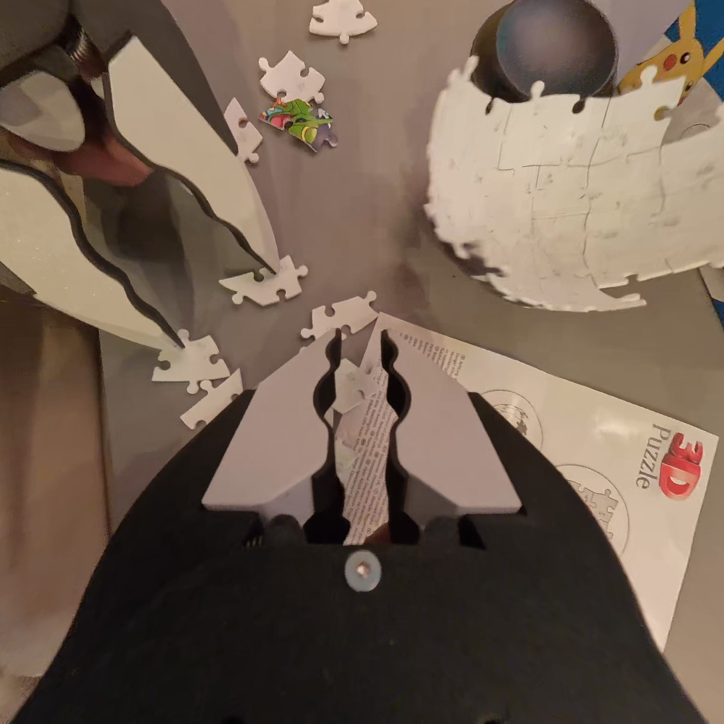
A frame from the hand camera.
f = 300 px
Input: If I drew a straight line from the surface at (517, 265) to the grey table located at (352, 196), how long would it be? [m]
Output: 0.101 meters
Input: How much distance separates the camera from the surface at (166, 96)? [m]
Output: 0.107 meters
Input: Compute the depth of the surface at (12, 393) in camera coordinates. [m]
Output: 0.173 meters
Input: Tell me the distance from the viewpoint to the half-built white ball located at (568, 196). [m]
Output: 0.158 meters
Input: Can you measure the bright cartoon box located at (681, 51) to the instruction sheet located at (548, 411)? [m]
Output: 0.198 meters
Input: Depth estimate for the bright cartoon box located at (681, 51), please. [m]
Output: 0.157 meters
